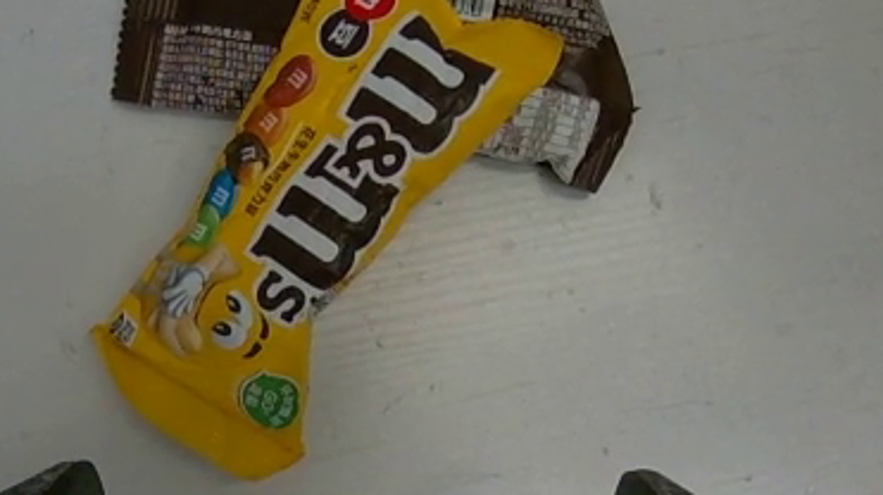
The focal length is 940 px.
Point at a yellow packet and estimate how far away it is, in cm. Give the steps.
Pixel: (381, 91)
Edges: (177, 439), (446, 1)
Size in the image = sqrt((446 - 177)^2 + (439 - 1)^2) = 514 px
Actual size: about 12.8 cm
Distance from the camera = focal length * actual size / size in the image = 940 * 12.8 / 514 = 23.4 cm
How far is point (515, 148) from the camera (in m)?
0.25
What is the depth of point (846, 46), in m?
0.27
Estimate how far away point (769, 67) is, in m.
0.27
